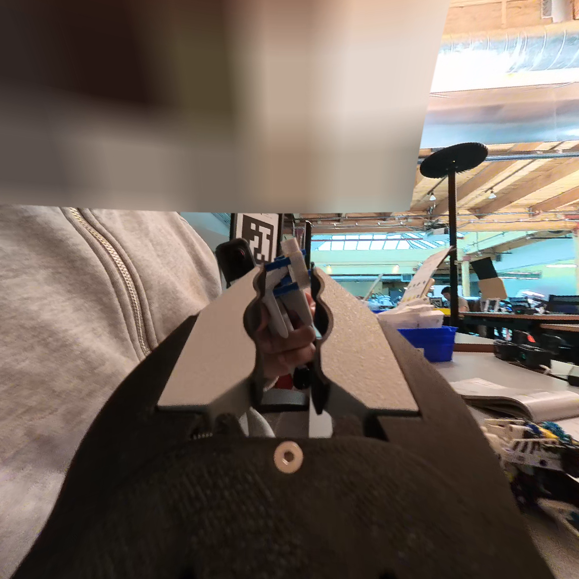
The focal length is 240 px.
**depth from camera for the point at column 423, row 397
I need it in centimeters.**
6.5

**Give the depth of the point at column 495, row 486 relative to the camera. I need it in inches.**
1.9

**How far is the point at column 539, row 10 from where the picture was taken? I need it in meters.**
2.056

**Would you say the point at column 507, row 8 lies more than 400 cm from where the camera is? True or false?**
false

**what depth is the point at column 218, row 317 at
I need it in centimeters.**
9.3

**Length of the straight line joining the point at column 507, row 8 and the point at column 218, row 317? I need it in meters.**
3.664

